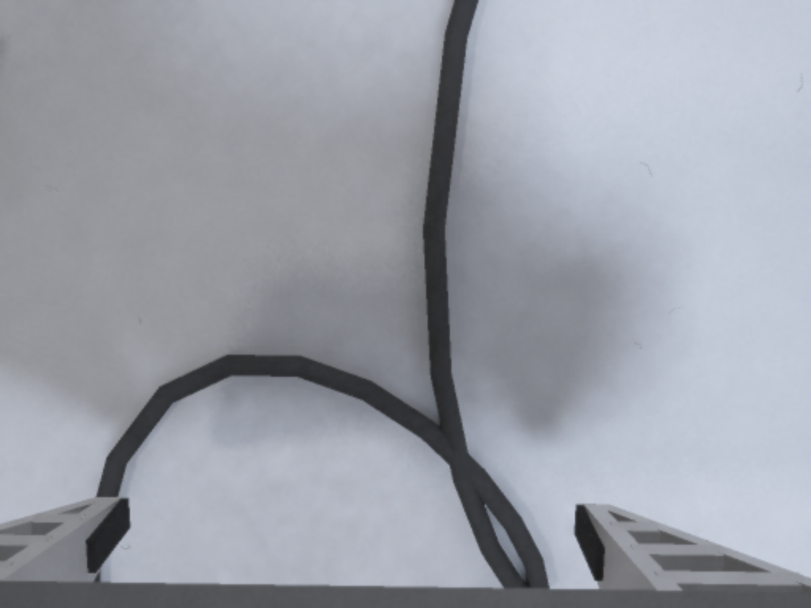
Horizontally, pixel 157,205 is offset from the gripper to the left.
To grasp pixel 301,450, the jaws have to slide left.
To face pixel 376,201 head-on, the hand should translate 4 millimetres right and 59 millimetres up.
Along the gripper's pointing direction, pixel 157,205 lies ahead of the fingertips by 24 millimetres.
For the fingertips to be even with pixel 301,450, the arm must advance 25 millimetres.
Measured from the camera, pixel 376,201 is 165 millimetres away.
